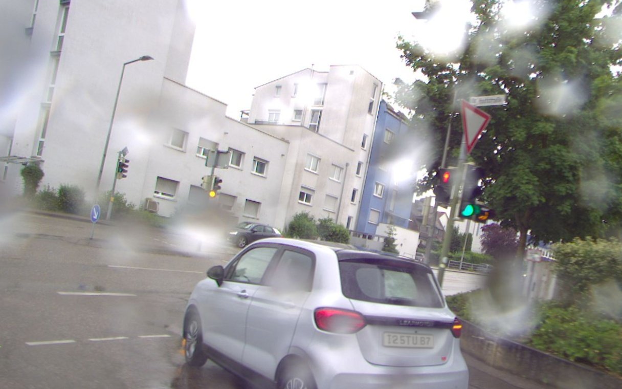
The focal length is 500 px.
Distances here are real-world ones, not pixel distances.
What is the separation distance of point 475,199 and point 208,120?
31172 mm

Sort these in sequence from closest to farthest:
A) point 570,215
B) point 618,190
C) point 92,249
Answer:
point 618,190 < point 570,215 < point 92,249

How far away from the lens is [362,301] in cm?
359

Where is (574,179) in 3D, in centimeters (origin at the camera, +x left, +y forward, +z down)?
(-678, 1249, -39)

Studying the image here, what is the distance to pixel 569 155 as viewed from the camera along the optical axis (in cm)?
1215

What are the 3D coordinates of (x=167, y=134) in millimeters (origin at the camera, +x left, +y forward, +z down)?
(9343, 34883, -3708)

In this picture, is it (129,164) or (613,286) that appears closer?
(613,286)

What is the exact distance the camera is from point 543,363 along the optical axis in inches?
274

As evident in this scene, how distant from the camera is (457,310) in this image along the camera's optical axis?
14.0 feet

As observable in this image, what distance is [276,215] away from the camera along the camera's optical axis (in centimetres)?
4290

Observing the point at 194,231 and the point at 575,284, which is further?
the point at 194,231

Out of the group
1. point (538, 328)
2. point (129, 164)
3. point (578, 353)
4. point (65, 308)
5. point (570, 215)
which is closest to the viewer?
point (578, 353)

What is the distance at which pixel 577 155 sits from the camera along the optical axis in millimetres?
12485

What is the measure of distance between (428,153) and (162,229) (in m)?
19.2

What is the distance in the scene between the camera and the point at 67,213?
27657 millimetres

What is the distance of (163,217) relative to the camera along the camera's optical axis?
35.1 metres

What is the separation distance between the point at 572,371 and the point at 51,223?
21.8 metres

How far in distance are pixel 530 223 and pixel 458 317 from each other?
12.2 m

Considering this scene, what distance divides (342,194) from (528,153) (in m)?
34.6

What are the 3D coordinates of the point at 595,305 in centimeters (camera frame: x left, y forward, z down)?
(-493, 817, 183)

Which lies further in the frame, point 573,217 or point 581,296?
point 573,217

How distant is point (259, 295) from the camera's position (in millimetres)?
4576

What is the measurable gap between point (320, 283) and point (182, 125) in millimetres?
32952
